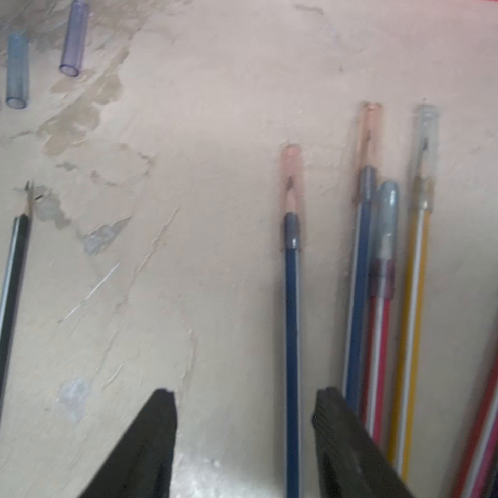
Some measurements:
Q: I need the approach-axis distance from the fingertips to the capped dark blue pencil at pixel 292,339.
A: Approx. 4.8cm
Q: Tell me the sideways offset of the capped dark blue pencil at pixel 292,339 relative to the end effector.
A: 1.9cm right
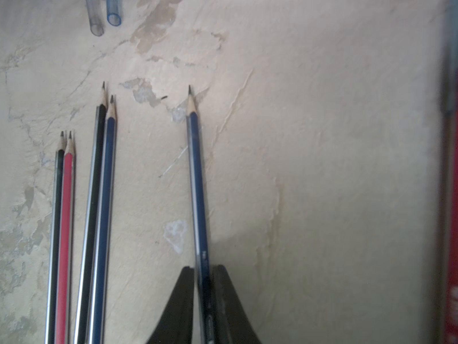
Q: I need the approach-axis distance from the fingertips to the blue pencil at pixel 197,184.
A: Approx. 2.9cm
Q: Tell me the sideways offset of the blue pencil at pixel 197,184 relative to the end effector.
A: 0.4cm left
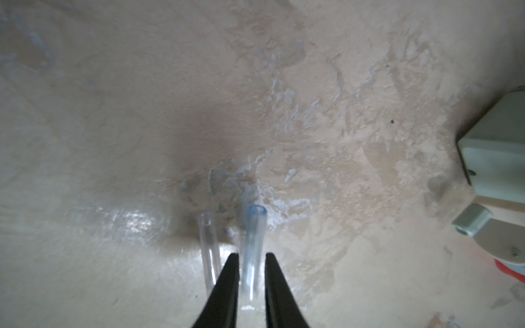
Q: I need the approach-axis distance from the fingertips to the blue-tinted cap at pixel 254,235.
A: Approx. 1.3cm
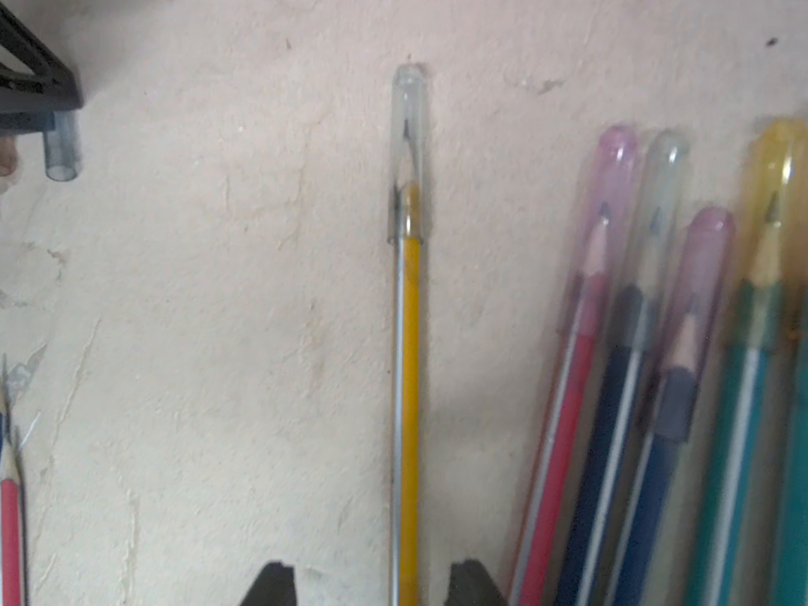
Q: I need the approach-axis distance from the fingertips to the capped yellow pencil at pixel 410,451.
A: Approx. 3.6cm
